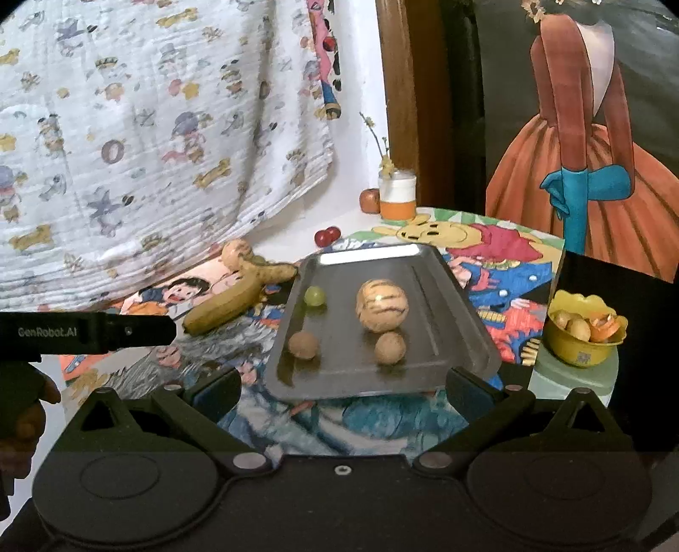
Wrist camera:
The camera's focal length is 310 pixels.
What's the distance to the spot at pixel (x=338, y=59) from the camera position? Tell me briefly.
Estimated at 59.4 centimetres.
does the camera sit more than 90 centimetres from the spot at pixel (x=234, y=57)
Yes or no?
no
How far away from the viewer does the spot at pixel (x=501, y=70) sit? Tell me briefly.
Depth: 59.5 centimetres.
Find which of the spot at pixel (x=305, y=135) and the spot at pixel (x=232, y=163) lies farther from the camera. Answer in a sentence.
It's the spot at pixel (x=305, y=135).
